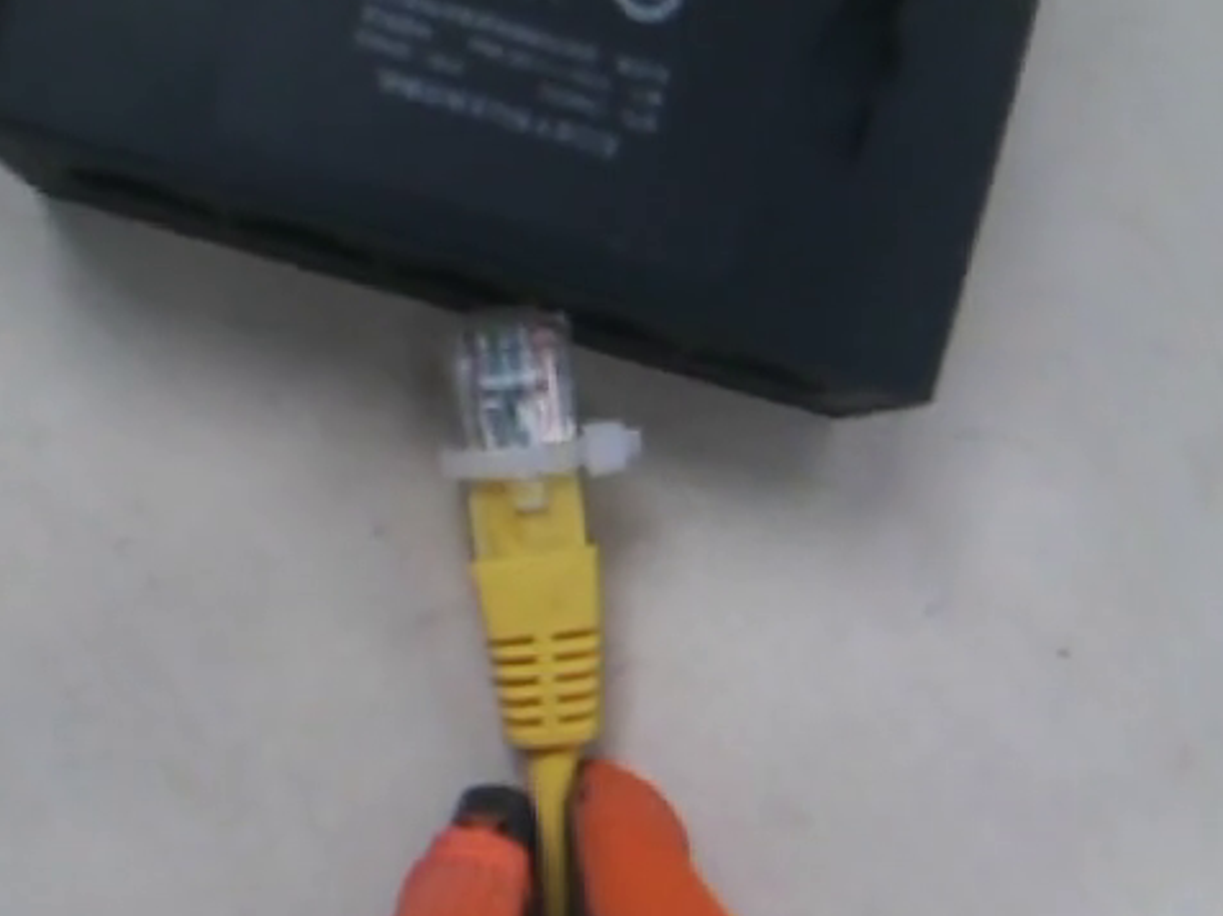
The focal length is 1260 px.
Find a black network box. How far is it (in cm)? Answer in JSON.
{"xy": [734, 173], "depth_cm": 10.0}
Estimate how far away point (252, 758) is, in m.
0.12
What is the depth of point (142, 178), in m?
0.10
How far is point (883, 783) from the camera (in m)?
0.13
